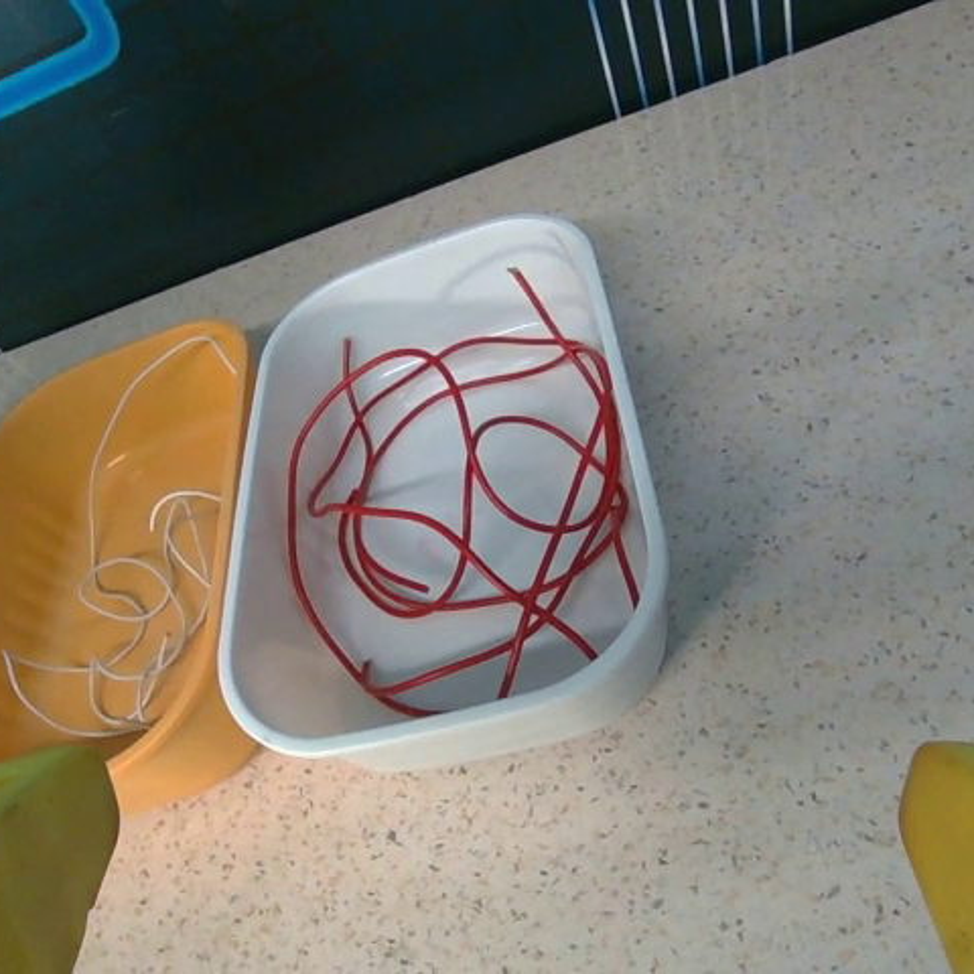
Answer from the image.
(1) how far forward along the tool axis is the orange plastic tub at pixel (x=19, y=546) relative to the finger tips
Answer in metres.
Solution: It's 0.287 metres.
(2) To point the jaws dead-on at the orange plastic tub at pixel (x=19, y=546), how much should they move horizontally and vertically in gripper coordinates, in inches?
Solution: The in-plane displacement from the gripper axis to the orange plastic tub at pixel (x=19, y=546) amounts to 9.9 inches to the left and 5.3 inches down.
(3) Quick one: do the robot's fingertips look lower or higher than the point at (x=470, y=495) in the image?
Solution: In the image, the robot's fingertips appear lower than the point at (x=470, y=495).
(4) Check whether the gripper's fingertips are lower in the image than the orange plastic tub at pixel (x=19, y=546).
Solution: Yes.
